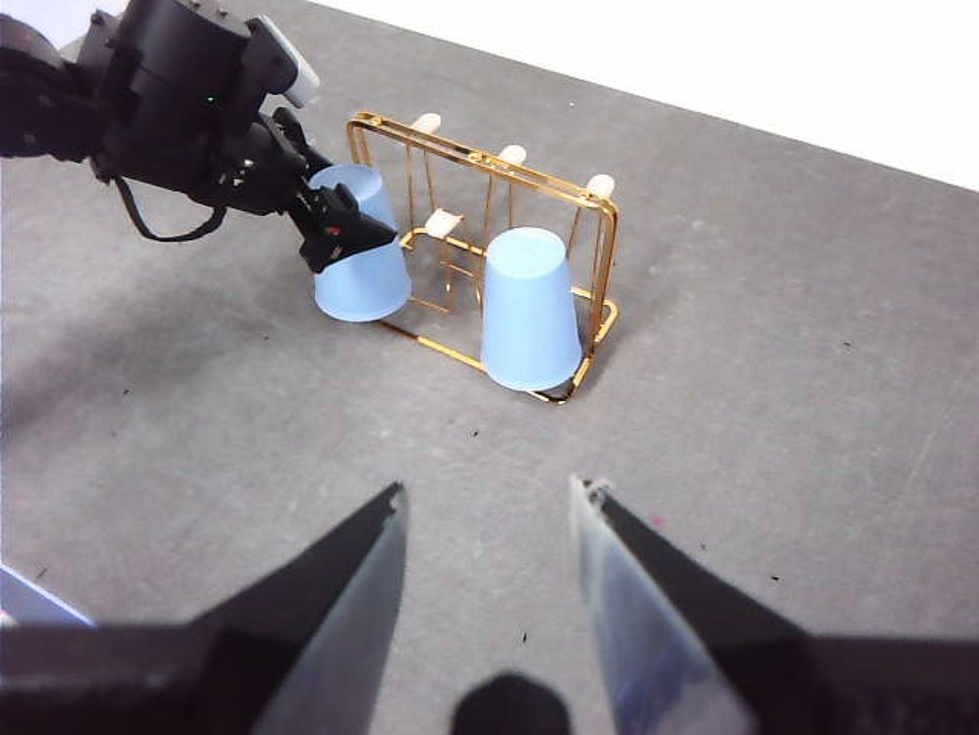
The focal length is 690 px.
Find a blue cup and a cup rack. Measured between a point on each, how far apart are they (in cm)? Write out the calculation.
Blue cup: at (531, 345), depth ≈ 50.8 cm
Cup rack: at (505, 169), depth ≈ 53.0 cm
Difference across the image ≈ 13.7 cm
Depth difference = 53.0 - 50.8 = 2.2 cm
Total distance = sqrt(difference across the image^2 + depth difference^2) = sqrt(13.7^2 + 2.2^2) = 13.9 cm
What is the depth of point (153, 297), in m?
0.64
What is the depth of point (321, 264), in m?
0.51
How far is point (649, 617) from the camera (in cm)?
9.1
